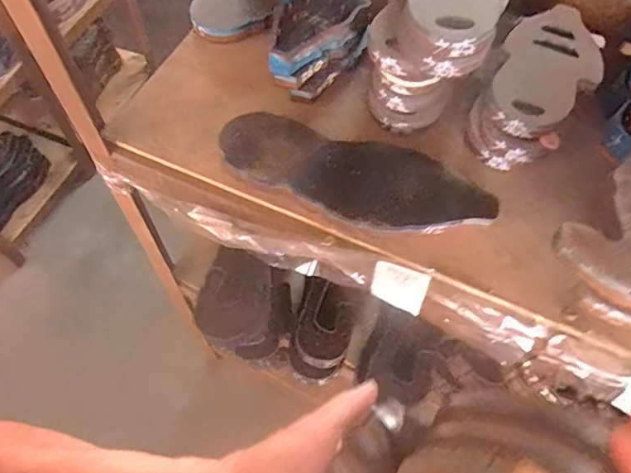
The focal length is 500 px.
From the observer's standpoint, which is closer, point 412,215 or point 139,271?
point 412,215

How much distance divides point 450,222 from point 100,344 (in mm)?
1124

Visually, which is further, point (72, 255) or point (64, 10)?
point (72, 255)

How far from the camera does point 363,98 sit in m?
0.607

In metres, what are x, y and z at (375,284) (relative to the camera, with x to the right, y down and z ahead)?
(0.059, 0.048, 0.524)

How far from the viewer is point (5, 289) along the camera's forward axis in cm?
150.5

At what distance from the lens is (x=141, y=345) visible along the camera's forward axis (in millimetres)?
1279

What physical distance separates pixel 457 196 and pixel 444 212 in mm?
22

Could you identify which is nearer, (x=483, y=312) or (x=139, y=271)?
(x=483, y=312)

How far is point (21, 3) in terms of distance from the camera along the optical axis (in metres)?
1.111

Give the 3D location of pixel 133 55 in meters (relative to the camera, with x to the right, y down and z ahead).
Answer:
(-0.695, -0.692, 1.823)

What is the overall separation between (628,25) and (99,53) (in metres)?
1.557

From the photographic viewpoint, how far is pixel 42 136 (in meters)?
1.532

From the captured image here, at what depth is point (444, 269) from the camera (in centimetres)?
50.6

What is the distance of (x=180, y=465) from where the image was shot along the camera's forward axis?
30.0cm

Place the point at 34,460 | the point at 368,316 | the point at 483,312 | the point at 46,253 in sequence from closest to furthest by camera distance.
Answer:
the point at 34,460
the point at 483,312
the point at 368,316
the point at 46,253

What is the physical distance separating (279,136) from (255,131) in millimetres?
27

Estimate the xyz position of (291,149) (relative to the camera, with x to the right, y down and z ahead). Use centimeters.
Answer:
(-2.7, -9.3, 52.8)

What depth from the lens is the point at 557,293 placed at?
0.499 metres

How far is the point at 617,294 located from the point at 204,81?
475mm

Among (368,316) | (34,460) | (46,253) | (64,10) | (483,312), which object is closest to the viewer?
(34,460)

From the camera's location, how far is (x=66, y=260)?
1517 mm

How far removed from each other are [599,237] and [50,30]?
148.5cm
